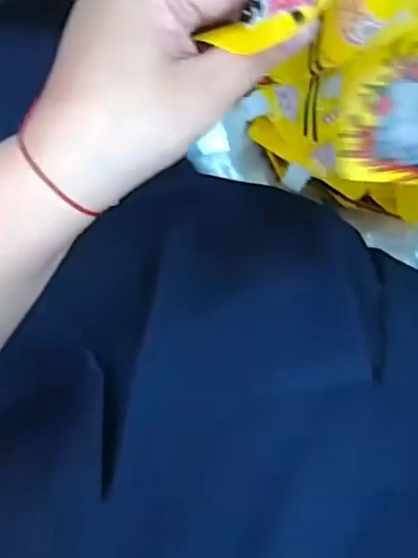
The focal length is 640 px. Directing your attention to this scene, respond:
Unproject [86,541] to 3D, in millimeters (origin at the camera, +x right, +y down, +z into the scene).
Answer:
(-42, 92, 259)

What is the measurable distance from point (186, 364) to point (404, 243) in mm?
261

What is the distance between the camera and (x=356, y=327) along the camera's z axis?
360 mm

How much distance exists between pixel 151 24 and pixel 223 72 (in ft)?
0.12

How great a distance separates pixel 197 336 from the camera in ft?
1.14

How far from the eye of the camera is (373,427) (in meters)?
0.30

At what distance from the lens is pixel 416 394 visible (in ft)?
1.10

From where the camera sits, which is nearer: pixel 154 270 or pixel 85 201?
pixel 85 201

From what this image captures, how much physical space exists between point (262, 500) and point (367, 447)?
53 mm

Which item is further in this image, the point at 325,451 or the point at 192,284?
the point at 192,284

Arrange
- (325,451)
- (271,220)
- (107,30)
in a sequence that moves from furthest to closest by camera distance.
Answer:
(271,220) → (325,451) → (107,30)

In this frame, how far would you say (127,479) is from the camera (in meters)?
0.28

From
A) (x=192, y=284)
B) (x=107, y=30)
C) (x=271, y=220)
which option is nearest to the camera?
(x=107, y=30)

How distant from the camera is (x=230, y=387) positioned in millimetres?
321

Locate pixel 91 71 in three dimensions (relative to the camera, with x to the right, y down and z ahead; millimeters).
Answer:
(-47, -85, 255)

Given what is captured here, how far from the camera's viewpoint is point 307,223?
0.43 metres

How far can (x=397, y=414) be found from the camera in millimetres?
315

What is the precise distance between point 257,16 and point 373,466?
19.2 centimetres

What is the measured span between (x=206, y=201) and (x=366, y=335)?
6.02 inches

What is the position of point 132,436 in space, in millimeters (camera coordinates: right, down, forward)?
(-31, 66, 302)

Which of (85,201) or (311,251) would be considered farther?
(311,251)

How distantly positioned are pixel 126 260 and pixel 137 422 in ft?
0.40

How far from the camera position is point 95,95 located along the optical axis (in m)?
0.26
